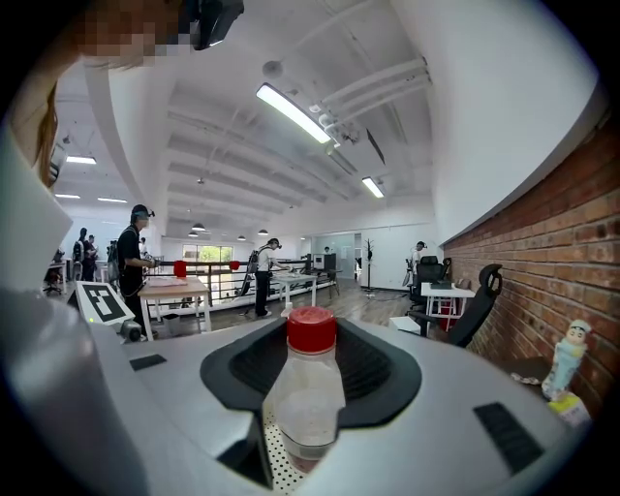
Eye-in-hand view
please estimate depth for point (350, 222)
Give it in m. 5.40 m
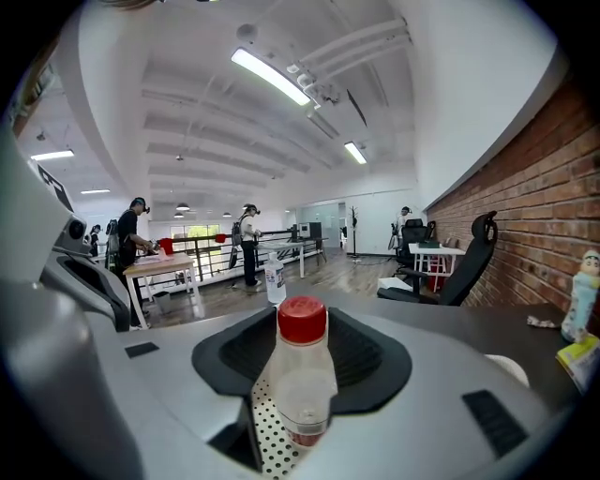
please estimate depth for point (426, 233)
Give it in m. 2.29 m
